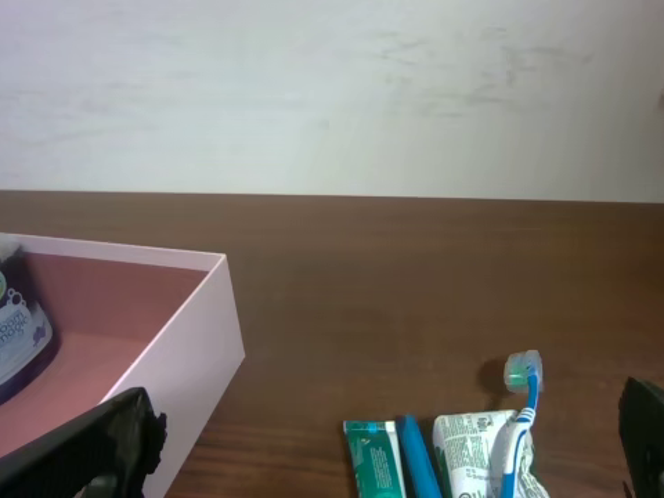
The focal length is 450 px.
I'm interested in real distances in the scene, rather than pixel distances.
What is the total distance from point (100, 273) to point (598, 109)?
57.2 centimetres

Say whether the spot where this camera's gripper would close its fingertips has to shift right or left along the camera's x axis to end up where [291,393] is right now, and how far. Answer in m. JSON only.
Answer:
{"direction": "left", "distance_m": 0.036}

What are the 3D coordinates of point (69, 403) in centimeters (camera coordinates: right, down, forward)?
(-18.1, 10.7, 32.7)

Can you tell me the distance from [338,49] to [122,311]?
380 millimetres

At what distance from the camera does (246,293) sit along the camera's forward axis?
435 millimetres

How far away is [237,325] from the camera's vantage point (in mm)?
340

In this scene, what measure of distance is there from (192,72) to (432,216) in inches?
13.85

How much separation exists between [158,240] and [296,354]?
26.6cm

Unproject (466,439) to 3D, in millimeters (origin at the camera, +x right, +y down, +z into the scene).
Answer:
(76, 107, 245)

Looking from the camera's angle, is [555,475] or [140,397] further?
[555,475]

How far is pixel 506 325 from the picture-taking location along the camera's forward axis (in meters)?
0.374

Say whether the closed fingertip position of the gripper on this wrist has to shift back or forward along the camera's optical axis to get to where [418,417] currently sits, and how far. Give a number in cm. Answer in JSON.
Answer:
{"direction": "forward", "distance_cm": 20.3}

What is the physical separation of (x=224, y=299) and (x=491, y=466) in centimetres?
19.4

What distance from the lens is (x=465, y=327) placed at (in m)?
0.375

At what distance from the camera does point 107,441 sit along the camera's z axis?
0.081 m

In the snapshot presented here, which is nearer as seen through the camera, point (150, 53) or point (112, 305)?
point (112, 305)

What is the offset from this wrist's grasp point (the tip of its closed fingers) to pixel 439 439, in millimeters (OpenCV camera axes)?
(54, 75, 159)

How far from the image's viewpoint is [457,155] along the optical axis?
1.920 ft

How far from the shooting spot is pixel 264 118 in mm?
594

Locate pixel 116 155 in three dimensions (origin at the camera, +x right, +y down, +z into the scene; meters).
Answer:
(-0.296, -0.130, 0.646)

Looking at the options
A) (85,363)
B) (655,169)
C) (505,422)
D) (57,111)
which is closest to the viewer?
(505,422)

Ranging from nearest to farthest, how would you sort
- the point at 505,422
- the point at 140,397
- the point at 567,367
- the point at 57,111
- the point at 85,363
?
the point at 140,397 < the point at 505,422 < the point at 567,367 < the point at 85,363 < the point at 57,111

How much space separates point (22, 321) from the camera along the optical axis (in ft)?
1.079

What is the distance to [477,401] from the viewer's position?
0.998 feet

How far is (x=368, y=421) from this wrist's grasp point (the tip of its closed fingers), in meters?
0.217

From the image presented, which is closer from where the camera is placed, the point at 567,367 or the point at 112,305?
the point at 567,367

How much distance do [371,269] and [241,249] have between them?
150mm
